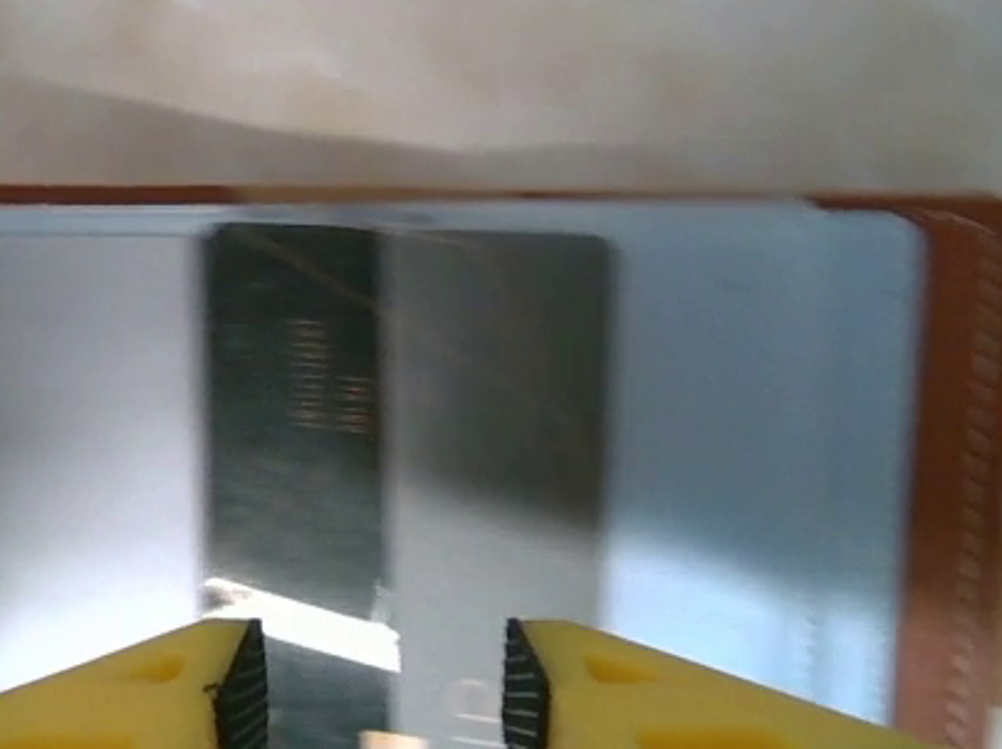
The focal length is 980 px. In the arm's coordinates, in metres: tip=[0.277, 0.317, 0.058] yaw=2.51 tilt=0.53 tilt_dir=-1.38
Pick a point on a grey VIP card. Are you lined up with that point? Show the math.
Grey VIP card: at (493, 332)
Going straight down, the gripper lands at: (493, 548)
Gap right in the picture ≈ 0.000 m
Gap up in the picture ≈ 0.029 m
Picture right, in the arm's axes = (cos(yaw), sin(yaw)) = (cos(2.51), sin(2.51)) = (-0.807, 0.590)
Picture up, in the arm's axes = (-sin(yaw), cos(yaw)) = (-0.590, -0.807)
Move = gap right · picture right + gap up · picture up = 0.000 · (-0.807, 0.590) + 0.029 · (-0.590, -0.807) = (-0.017, -0.023) m
Goal = tip + move = (0.277, 0.317) + (-0.017, -0.023) = (0.260, 0.294) m
Length of the move = √((-0.017)² + (-0.023)²) = 0.029 m
Lined up (within 0.02 m)? 0.029 ≥ 0.02, so no
